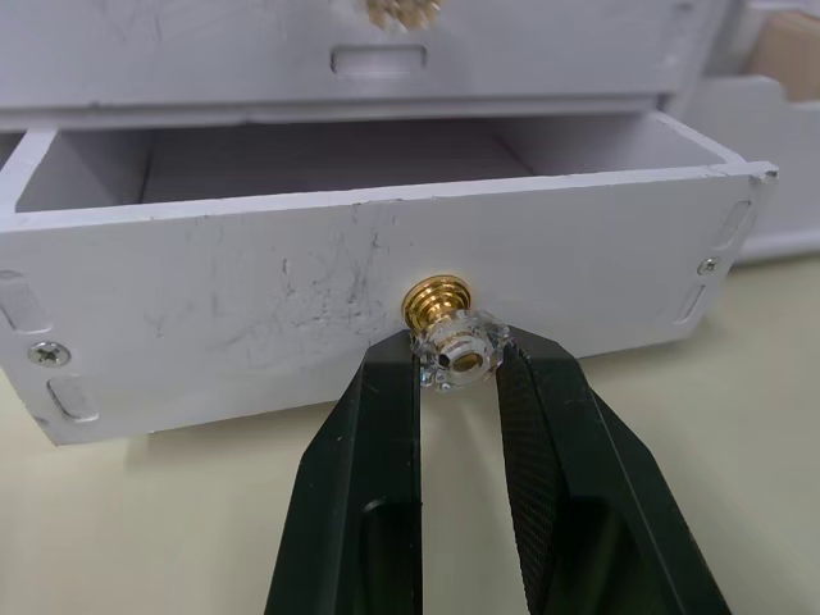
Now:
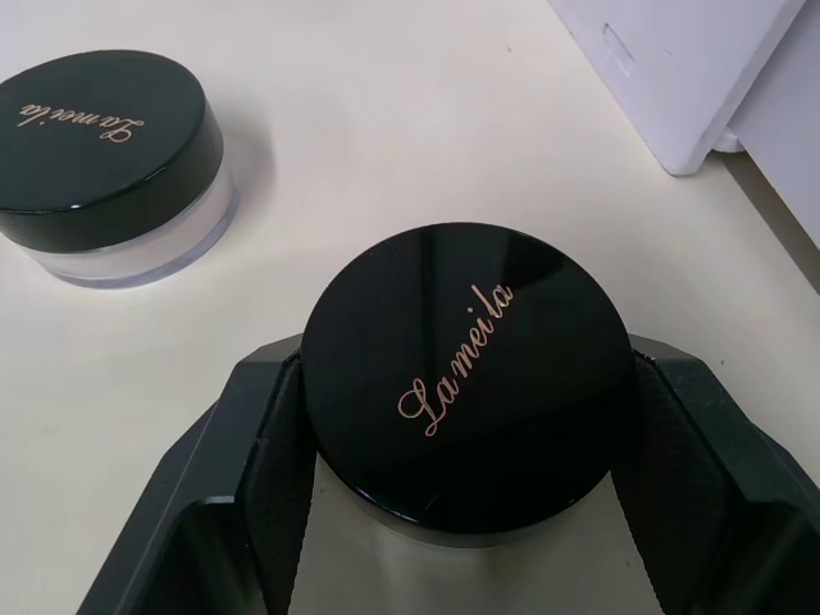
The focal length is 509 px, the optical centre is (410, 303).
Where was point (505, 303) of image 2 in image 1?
out of view
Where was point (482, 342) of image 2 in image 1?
out of view
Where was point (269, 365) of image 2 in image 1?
on the gripper
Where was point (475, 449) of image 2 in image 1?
out of view
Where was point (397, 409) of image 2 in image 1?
moved
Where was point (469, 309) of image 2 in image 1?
moved
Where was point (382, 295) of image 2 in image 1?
out of view
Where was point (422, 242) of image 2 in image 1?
moved
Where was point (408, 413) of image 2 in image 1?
moved
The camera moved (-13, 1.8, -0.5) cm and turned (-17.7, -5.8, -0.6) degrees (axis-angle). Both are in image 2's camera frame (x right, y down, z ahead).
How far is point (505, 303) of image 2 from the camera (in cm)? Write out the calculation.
Match in image 1: out of view, so can't triangulate
Depth by eye ≈ 8.3 cm
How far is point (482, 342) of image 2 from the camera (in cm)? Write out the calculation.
Match in image 1: out of view, so can't triangulate
Depth by eye ≈ 8.0 cm
